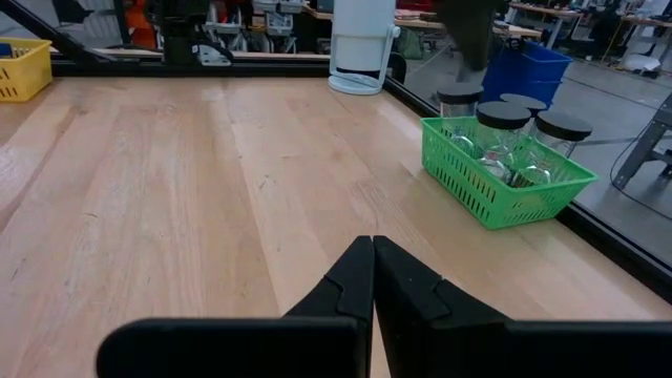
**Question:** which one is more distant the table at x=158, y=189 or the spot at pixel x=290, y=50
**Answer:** spot at pixel x=290, y=50

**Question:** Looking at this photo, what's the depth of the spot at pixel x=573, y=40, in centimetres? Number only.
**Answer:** 455

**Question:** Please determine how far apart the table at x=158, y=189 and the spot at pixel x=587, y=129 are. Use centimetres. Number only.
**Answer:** 39

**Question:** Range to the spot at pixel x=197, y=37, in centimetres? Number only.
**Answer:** 59

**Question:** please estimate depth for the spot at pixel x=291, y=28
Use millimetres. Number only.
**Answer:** 2006

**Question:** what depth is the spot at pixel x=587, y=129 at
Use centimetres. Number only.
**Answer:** 30

